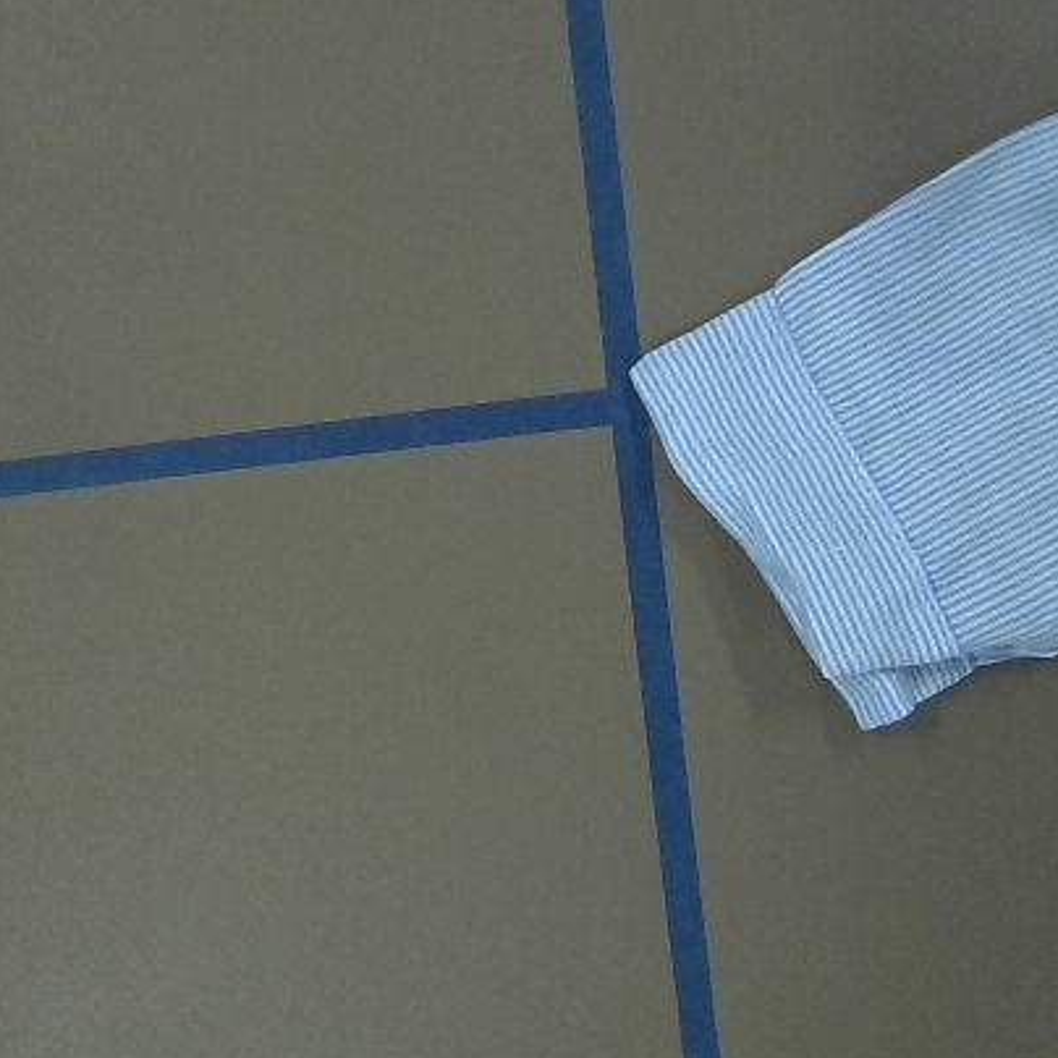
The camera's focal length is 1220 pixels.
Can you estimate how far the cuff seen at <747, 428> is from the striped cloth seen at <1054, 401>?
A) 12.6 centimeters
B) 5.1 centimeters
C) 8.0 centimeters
C)
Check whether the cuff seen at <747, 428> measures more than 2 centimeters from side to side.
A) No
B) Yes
B)
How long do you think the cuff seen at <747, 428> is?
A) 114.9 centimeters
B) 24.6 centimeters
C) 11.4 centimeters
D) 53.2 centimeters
C)
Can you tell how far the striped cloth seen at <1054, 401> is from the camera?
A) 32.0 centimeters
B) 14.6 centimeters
A)
